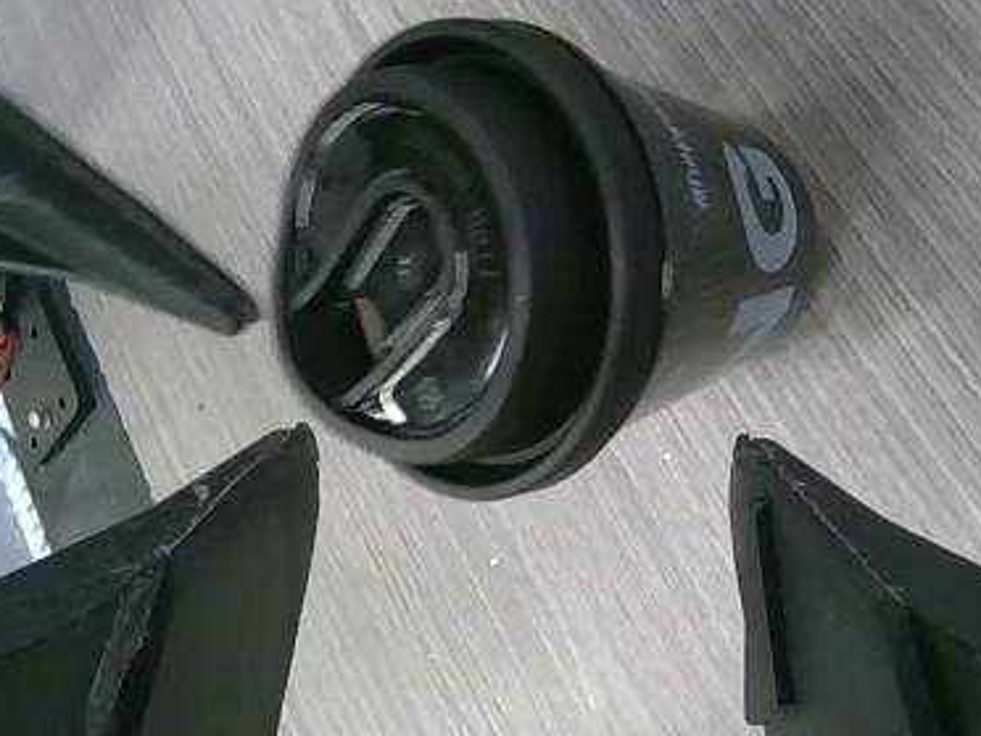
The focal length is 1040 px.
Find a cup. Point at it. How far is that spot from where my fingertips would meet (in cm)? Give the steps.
Where the fingertips would meet: at (517, 459), depth ≈ 14.9 cm
Cup: at (536, 244), depth ≈ 16.1 cm
Forward = object depth - fingertip depth = 16.1 - 14.9 = 1.2 cm
Right of the fingertips ≈ 0.3 cm
Down from the fingertips ≈ -3.2 cm
Distance = √(forward² + right² + down²) = √(1.2² + 0.3² + (-3.2)²) = 3.4 cm
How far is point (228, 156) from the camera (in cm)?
40.2
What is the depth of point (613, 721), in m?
0.31
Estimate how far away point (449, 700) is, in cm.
35.1
